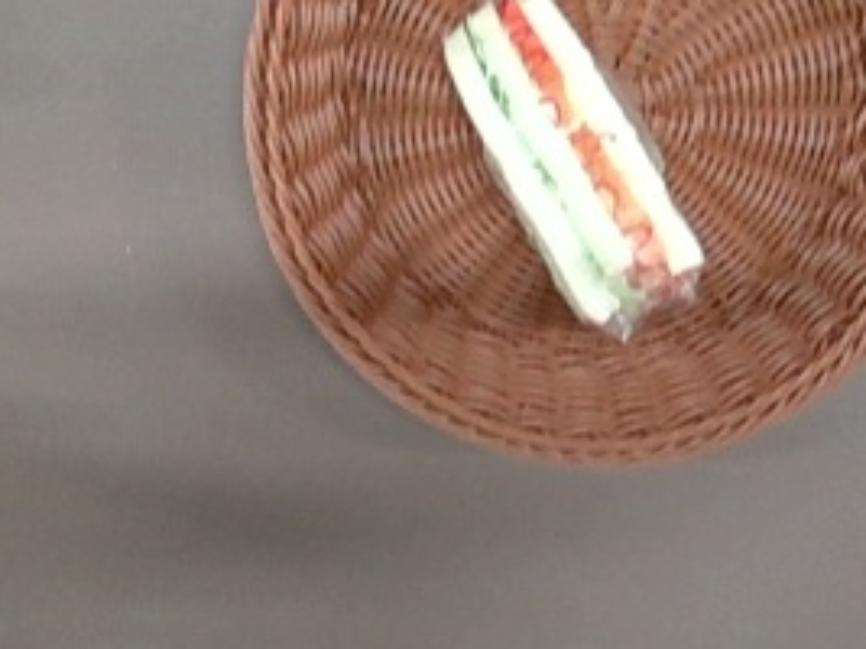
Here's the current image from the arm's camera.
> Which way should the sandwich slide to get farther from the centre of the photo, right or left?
Right.
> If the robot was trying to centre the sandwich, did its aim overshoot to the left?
Yes.
